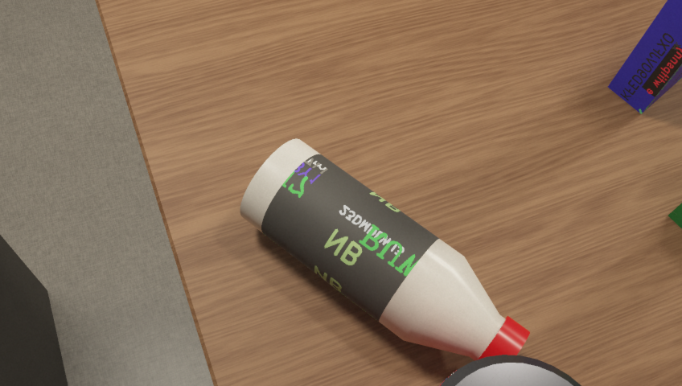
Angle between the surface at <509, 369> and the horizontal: 0°
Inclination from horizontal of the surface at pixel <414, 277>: 17°
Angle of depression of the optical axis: 62°
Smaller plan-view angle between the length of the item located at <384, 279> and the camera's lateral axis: 38°
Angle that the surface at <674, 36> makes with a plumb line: 0°
